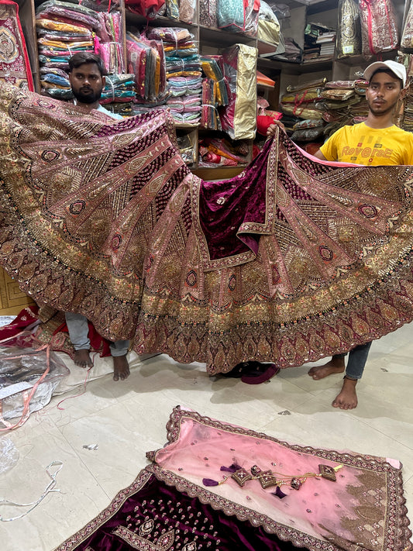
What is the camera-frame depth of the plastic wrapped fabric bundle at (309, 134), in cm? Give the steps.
Edges: (291, 136), (323, 132)
Actual size across the view: about 33.1 cm
Size in the image = sqrt((323 - 291)^2 + (136 - 132)^2) = 32 px
Focal length: about 390 px
Distance from the camera = focal length * actual size / size in the image = 390 * 33.1 / 32 = 403.4 cm
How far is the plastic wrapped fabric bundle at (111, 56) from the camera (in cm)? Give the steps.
Edges: (111, 41), (111, 74)
Actual size across the view: about 21.9 cm
Size in the image = 74 - 41 = 33 px
Distance from the camera = focal length * actual size / size in the image = 390 * 21.9 / 33 = 258.8 cm
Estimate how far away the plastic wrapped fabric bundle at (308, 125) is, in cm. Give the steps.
Edges: (293, 126), (323, 122)
Actual size across the view: about 30.4 cm
Size in the image = sqrt((323 - 293)^2 + (126 - 122)^2) = 30 px
Distance from the camera = focal length * actual size / size in the image = 390 * 30.4 / 30 = 395.2 cm
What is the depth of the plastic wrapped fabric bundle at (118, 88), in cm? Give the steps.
Edges: (101, 93), (135, 93)
Actual size across the view: about 23.2 cm
Size in the image = 135 - 101 = 34 px
Distance from the camera = focal length * actual size / size in the image = 390 * 23.2 / 34 = 266.1 cm
